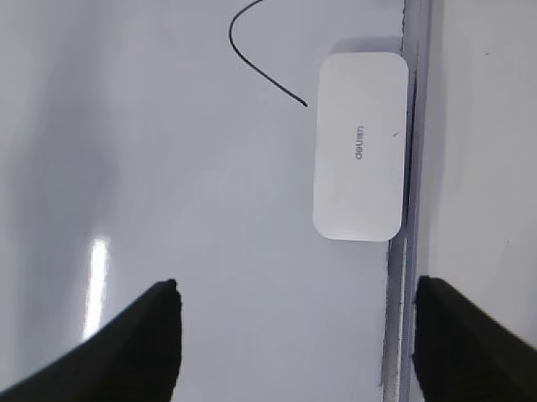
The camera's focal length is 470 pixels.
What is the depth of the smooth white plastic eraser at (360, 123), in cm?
34.4
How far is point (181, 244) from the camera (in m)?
0.393
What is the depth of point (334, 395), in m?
0.367
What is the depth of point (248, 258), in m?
0.383
